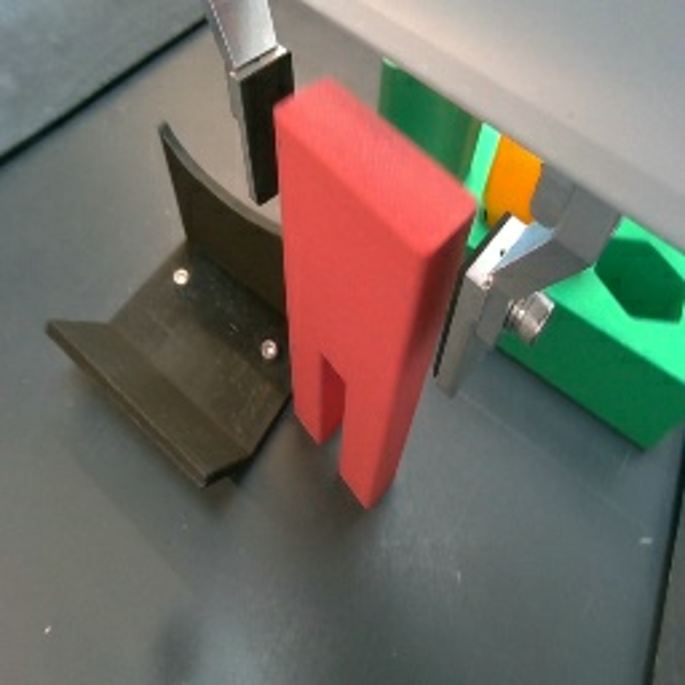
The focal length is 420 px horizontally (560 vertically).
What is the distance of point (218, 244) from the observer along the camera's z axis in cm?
27.6

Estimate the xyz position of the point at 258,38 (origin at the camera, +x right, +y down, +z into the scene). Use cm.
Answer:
(-2.5, -7.6, 13.8)

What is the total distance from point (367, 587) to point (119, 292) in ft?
0.710

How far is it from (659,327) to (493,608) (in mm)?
145

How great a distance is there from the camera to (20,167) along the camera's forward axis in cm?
33.6

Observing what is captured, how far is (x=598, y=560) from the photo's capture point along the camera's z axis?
0.723 feet

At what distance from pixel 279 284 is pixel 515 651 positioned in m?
0.193

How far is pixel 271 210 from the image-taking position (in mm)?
325

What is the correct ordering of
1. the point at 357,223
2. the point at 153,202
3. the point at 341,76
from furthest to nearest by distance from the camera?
the point at 341,76 → the point at 153,202 → the point at 357,223

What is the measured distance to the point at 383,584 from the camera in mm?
212

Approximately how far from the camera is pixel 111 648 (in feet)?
0.641

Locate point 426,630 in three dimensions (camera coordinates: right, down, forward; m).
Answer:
(0.045, 0.106, 0.204)

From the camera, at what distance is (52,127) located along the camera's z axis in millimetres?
359

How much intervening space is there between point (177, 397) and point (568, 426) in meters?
0.235

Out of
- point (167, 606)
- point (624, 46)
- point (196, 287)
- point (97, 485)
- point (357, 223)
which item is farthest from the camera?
point (196, 287)

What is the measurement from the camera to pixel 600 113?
0.059 meters

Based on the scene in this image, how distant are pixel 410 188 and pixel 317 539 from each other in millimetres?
156

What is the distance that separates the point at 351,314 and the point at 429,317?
0.028 metres

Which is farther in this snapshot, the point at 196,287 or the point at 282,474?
the point at 196,287

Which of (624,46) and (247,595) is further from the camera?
(247,595)

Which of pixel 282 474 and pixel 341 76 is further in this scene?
pixel 341 76

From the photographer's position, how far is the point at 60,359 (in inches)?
10.27

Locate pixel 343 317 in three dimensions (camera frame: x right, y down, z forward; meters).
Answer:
(0.003, -0.007, 0.150)
